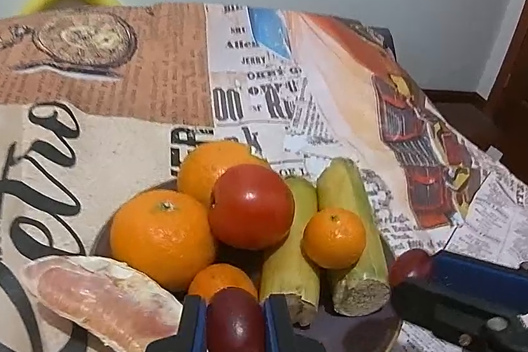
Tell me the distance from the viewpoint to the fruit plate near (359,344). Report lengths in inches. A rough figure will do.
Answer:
8 in.
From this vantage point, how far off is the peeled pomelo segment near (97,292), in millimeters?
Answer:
178 mm.
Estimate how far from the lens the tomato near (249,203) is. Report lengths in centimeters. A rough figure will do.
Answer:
20 cm.
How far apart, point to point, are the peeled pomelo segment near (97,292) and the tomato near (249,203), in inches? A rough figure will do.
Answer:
3 in.
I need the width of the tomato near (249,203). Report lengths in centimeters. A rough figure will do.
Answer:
4 cm.
